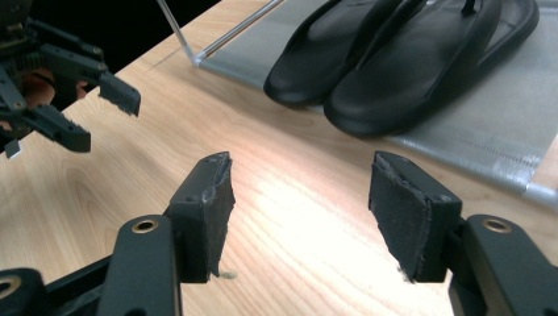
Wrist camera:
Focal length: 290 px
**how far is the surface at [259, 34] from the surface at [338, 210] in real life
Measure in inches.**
13.3 inches

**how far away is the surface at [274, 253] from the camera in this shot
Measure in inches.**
9.1 inches

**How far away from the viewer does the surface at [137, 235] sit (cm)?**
6.5 centimeters

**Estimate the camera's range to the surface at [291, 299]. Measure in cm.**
20.5 centimeters

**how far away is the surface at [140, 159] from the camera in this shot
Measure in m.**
0.351 meters

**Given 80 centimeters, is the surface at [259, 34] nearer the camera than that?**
Yes

